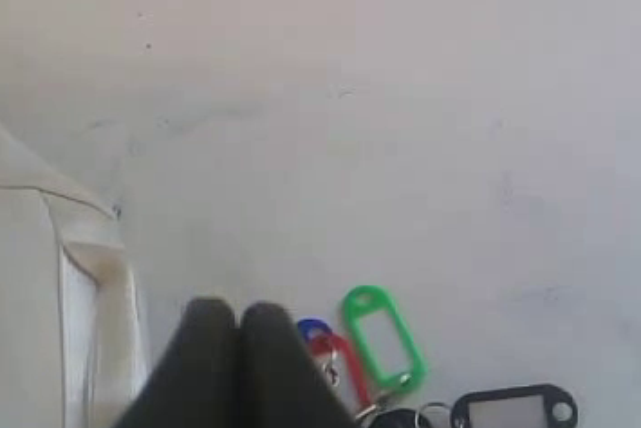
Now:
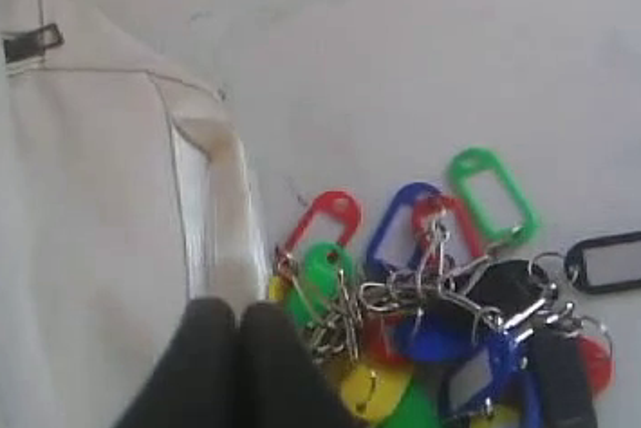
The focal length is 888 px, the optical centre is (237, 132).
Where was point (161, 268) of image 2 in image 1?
[37, 412]
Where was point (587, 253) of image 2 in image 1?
[473, 407]
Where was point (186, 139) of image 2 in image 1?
[75, 265]
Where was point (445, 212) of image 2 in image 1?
[335, 354]
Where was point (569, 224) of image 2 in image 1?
[457, 373]
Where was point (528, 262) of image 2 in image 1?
[415, 413]
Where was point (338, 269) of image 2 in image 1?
hidden
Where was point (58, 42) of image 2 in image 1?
out of view
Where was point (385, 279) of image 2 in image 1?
hidden
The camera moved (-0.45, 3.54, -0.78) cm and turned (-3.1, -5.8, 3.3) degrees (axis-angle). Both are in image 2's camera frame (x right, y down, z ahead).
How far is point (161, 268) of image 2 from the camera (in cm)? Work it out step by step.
Match in image 1: (37, 412)
Lens distortion: small
Without the rotation = (37, 412) rotated by (3.1, 5.8, -3.3) degrees = (146, 364)
Disparity in y = 364 - 268 = 96 px
Pixels from centre = 364 - 132 = 232 px
Depth = (focal length × move down - pixels from centre × move ahead) / disparity = (888 × 3.54 - 232 × (-0.78)) / 96 = (3143.52 - (-180.96)) / 96 = 3324.48 / 96 = 34.6 cm
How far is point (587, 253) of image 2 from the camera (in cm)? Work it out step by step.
Match in image 1: (473, 407)
Lens distortion: small
Without the rotation = (473, 407) rotated by (3.1, 5.8, -3.3) degrees = (582, 347)
Disparity in y = 347 - 253 = 94 px
Pixels from centre = 347 - 132 = 215 px
Depth = (focal length × move down - pixels from centre × move ahead) / disparity = (888 × 3.54 - 215 × (-0.78)) / 94 = (3143.52 - (-167.7)) / 94 = 3311.22 / 94 = 35.2 cm
